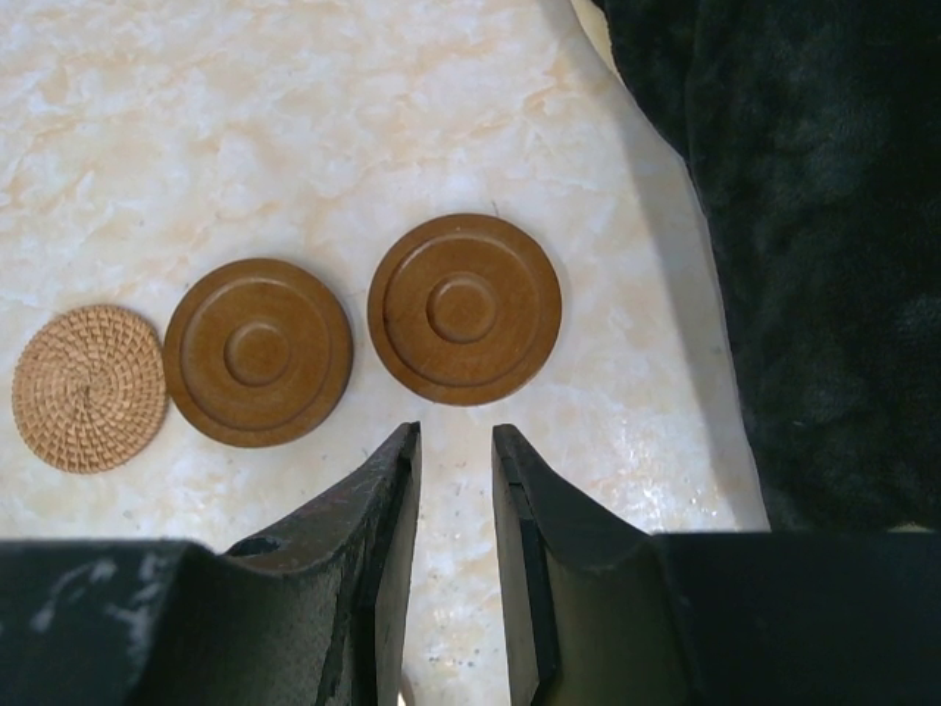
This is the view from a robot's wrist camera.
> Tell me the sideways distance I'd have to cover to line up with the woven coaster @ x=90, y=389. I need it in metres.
0.220 metres to the left
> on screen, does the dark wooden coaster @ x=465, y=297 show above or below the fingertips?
above
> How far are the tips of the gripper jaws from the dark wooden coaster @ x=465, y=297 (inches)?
around 7.3 inches
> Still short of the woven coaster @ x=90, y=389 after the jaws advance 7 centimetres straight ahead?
yes
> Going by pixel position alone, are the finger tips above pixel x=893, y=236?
no
